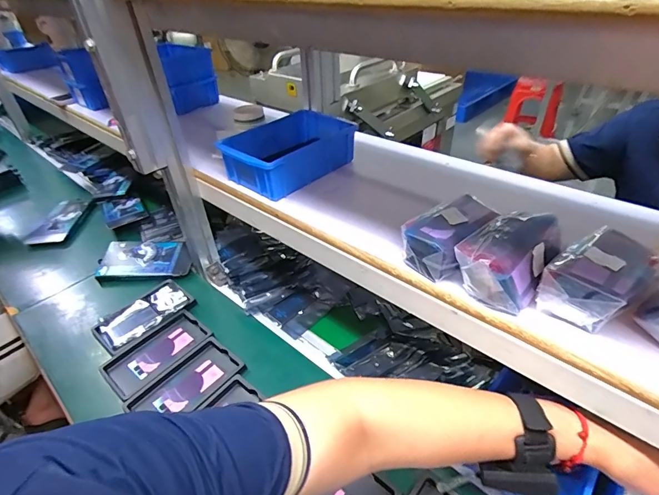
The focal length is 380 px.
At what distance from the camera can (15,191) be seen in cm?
106.2

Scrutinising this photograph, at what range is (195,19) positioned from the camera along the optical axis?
45.3 centimetres

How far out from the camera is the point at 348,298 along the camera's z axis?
69.7 centimetres

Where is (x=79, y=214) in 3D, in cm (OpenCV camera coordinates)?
(-60.3, -8.0, 92.5)

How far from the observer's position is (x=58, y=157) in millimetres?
1260

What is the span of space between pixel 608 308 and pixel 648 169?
0.683m

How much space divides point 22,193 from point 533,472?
130.7 centimetres

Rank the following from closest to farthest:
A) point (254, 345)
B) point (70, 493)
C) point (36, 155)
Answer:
point (70, 493)
point (254, 345)
point (36, 155)

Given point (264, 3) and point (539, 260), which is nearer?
point (264, 3)

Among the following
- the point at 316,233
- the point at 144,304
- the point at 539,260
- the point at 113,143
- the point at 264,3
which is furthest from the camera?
the point at 113,143

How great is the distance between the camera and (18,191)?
41.85 inches

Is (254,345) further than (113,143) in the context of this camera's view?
No

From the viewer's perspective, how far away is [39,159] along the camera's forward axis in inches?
51.30

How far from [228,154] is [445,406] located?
16.71 inches

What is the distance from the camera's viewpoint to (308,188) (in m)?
0.583

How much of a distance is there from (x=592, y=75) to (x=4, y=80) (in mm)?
1616

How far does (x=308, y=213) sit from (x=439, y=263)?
21.8 cm

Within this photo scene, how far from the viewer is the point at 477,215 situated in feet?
1.368

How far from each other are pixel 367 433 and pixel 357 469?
0.038 meters

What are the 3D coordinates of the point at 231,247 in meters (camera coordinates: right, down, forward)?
(-0.203, 0.001, 0.792)

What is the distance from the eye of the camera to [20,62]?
4.201 ft

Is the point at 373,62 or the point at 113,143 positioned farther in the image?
the point at 373,62

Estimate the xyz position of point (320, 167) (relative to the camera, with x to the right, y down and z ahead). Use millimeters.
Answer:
(-14, -128, 611)
